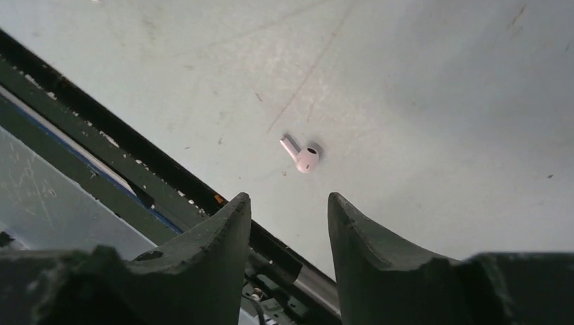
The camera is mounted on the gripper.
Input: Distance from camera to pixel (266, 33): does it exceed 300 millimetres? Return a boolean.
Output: False
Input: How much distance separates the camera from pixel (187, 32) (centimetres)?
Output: 20.4 centimetres
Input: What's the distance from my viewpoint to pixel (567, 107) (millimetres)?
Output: 142 millimetres
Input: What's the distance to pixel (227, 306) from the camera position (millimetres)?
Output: 90 millimetres
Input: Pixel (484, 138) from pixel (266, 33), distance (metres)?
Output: 0.139 metres
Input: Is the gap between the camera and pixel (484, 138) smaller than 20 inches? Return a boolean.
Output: True
